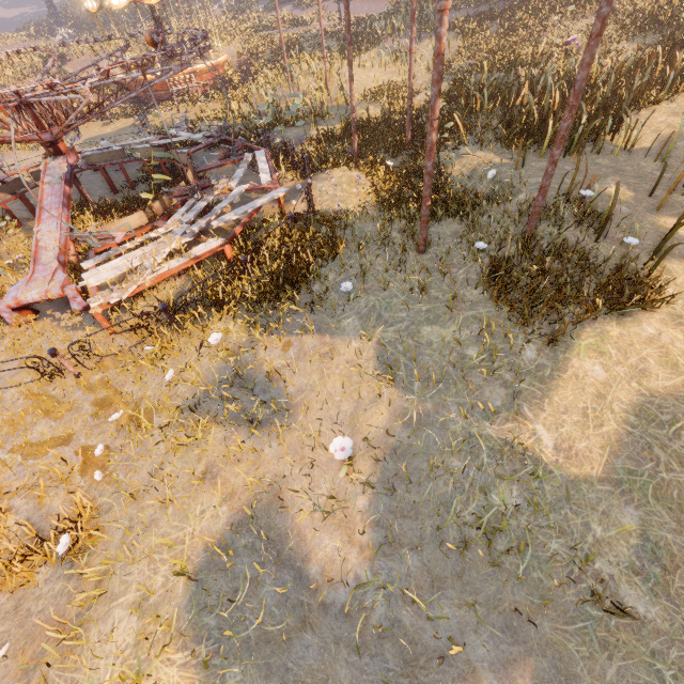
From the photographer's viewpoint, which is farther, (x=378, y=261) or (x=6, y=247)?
(x=6, y=247)

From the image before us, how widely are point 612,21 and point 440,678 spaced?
25.6 m

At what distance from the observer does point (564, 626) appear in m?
3.37

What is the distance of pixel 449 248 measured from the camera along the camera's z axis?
6.92 metres

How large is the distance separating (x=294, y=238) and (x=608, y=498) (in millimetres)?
7715

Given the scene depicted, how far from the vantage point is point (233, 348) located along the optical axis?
6.38 m

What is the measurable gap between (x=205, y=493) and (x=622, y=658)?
4775mm

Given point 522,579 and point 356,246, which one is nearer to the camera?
point 522,579

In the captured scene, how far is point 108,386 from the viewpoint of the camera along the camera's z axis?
6.50 metres

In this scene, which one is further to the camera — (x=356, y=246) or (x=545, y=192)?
(x=356, y=246)

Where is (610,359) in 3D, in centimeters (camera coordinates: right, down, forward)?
(396, 26, 504)

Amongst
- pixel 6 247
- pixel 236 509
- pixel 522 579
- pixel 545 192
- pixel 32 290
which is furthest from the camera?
pixel 6 247

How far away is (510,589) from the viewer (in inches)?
143

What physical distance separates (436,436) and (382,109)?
17636mm

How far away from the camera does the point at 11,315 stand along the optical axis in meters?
7.54

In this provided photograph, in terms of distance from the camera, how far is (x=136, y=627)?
12.2ft

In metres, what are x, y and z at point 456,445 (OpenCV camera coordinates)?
(1.57, 1.41, 4.68)

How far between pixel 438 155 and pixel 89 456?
12.1 metres

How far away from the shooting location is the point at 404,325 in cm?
605

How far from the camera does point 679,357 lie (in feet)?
16.2

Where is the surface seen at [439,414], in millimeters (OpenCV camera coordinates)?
(1427, 1053, 4992)

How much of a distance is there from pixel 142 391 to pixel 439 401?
5.24 m

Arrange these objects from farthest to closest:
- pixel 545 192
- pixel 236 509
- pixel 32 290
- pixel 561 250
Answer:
pixel 32 290, pixel 561 250, pixel 545 192, pixel 236 509
